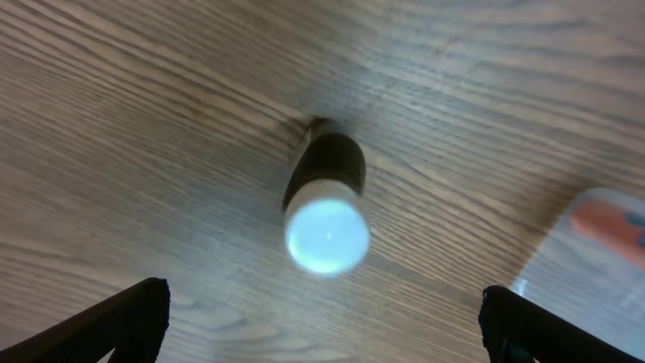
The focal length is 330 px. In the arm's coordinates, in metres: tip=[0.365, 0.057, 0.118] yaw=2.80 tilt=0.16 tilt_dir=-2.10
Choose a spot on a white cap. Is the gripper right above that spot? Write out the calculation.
White cap: pixel (326, 208)
Going straight down, the gripper lands at: (319, 268)
Offset right in the picture ≈ 0.002 m
Offset up in the picture ≈ 0.022 m
Picture right, in the arm's axes = (cos(yaw), sin(yaw)) = (cos(2.80), sin(2.80)) = (-0.942, 0.335)
Picture up, in the arm's axes = (-sin(yaw), cos(yaw)) = (-0.335, -0.942)
Move = offset right × picture right + offset up × picture up = 0.002 × (-0.942, 0.335) + 0.022 × (-0.335, -0.942) = (-0.009, -0.020) m
Target = tip + move = (0.365, 0.057) + (-0.009, -0.020) = (0.356, 0.037) m
Distance to move = √((-0.009)² + (-0.020)²) = 0.022 m
Lined up (within 0.02 m)? 0.022 ≥ 0.02, so no
